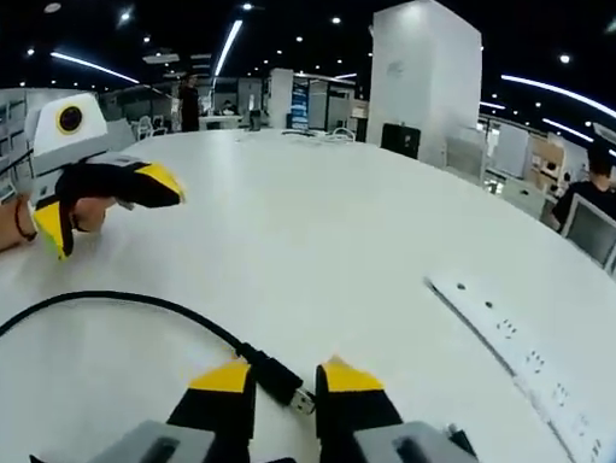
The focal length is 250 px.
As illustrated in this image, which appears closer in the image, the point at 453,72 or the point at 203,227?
the point at 203,227

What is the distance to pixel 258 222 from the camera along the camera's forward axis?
0.966 feet

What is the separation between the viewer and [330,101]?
220.53 inches

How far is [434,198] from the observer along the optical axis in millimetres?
471

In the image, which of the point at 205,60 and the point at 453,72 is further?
the point at 205,60

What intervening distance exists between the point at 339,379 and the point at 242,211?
264 millimetres

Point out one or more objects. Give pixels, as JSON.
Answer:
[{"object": "white power strip", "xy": [521, 351]}]

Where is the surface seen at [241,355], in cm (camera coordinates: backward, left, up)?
(-12.7, 3.6, -6.9)

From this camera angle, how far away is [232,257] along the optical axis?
0.223m

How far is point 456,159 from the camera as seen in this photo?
77.48 inches

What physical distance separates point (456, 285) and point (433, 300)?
0.035 m

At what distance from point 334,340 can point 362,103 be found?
3.661 metres

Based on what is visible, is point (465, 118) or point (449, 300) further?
point (465, 118)

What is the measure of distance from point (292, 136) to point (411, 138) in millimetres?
1561

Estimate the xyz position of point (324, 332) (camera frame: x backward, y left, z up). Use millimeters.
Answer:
(-157, -12, -65)

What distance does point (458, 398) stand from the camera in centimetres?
10.9

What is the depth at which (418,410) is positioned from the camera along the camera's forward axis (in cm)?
10.5

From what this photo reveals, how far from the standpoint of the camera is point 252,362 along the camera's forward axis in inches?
4.67
